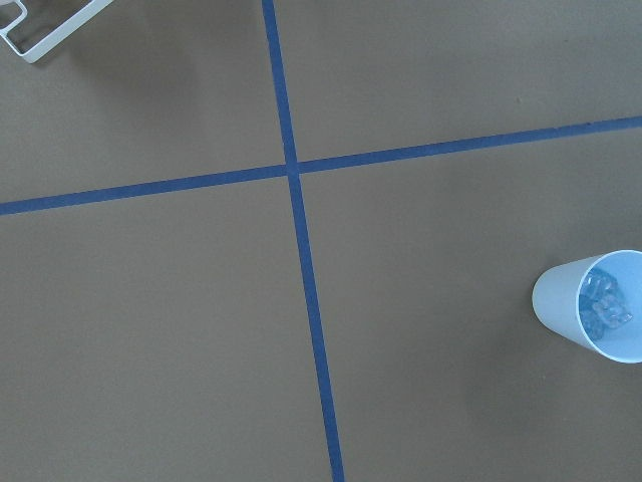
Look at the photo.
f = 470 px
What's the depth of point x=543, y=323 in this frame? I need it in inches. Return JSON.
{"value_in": 15.5}
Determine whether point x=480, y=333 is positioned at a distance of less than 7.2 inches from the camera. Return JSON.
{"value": false}
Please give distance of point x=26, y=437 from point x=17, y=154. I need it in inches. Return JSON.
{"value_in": 9.1}
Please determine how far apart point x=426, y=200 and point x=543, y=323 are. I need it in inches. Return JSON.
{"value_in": 5.6}
